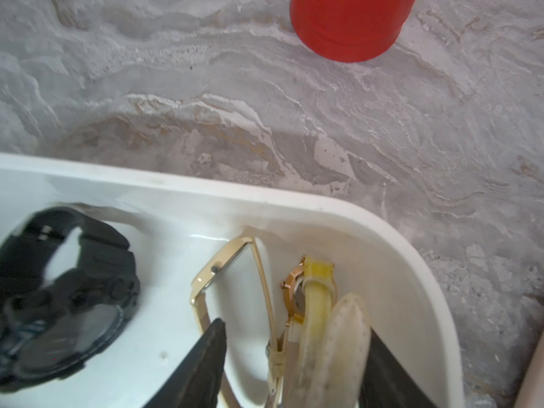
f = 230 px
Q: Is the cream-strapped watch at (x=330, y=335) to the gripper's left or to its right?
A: right
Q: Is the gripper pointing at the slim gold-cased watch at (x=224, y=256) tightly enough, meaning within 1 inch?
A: No
